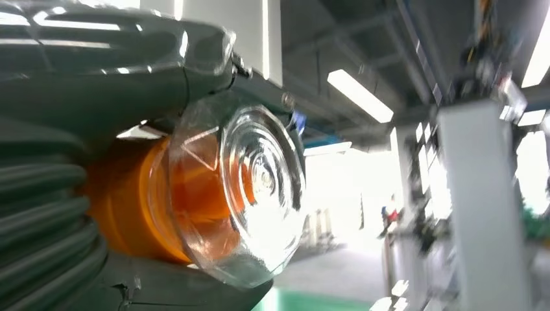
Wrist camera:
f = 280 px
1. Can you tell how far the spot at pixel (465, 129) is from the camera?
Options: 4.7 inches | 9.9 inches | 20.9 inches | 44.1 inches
44.1 inches
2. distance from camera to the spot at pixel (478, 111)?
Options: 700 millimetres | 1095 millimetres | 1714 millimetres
1095 millimetres
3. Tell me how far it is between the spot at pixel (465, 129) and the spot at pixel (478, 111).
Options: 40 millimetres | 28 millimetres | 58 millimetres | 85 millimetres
85 millimetres
